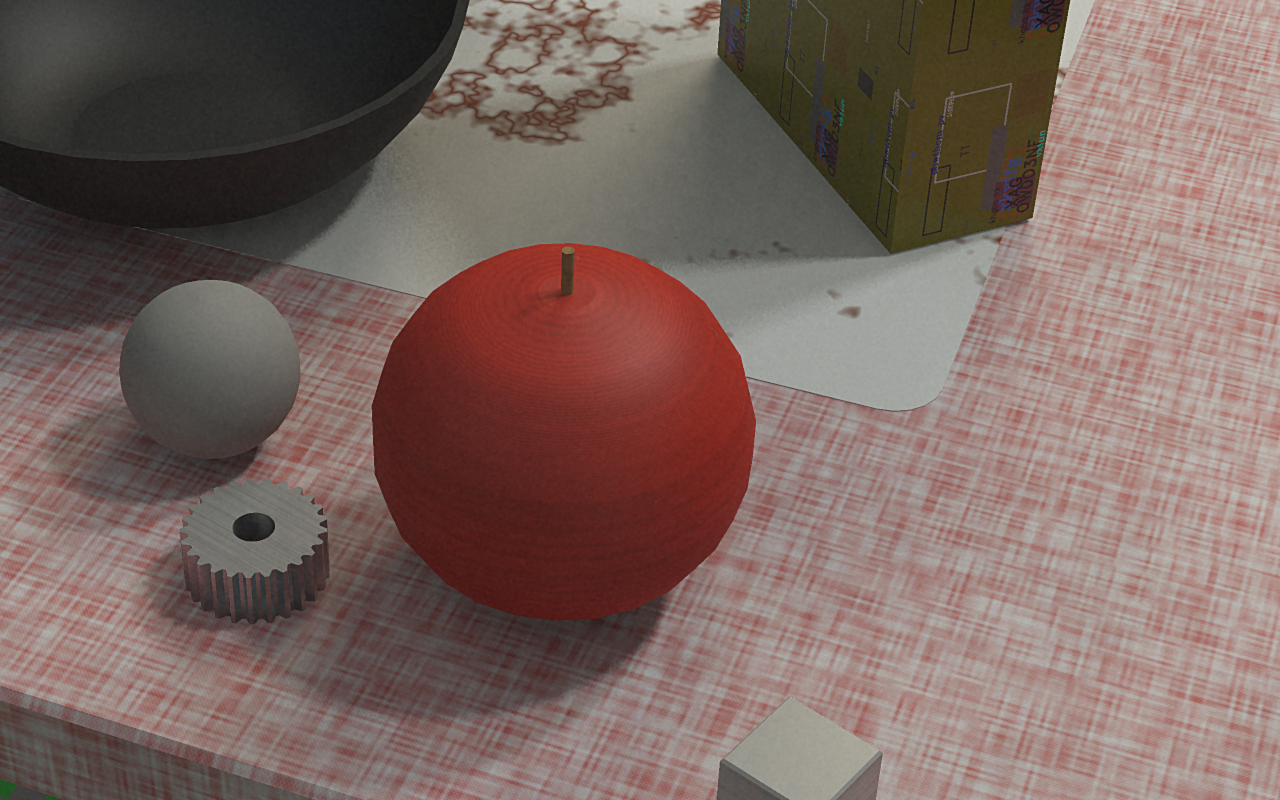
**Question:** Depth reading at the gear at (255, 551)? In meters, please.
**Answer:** 0.518

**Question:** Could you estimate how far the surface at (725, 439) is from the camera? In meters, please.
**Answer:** 0.494

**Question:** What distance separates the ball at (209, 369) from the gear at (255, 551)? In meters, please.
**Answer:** 0.043

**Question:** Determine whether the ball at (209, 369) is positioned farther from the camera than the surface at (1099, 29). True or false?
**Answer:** False

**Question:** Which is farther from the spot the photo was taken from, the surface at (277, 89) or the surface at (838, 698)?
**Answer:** surface at (277, 89)

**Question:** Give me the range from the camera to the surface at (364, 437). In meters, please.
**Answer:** 0.568

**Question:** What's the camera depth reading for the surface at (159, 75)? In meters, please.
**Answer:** 0.672

